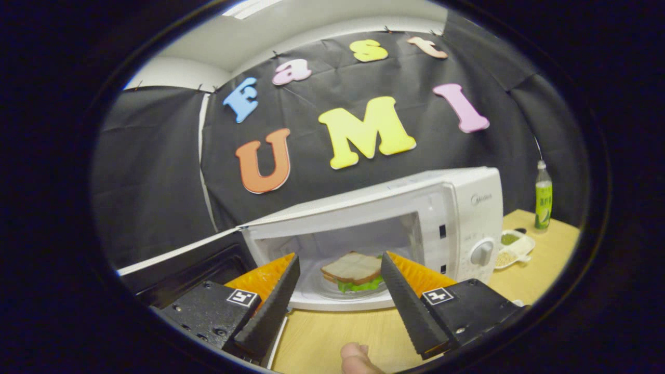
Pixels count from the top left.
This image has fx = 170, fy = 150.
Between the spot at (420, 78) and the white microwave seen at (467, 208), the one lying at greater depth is the spot at (420, 78).
